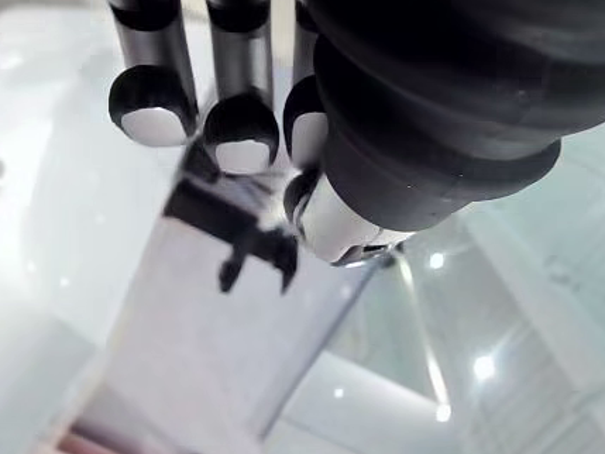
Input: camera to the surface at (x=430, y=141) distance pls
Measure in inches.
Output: I'd say 2.8 inches.
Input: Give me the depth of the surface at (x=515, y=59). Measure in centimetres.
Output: Depth: 5.4 centimetres.
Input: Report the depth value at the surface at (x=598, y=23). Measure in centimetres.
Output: It's about 4.7 centimetres away.
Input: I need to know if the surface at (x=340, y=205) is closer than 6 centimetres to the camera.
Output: nope
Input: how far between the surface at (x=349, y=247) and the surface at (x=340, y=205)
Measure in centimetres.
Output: I'd say 1.9 centimetres.
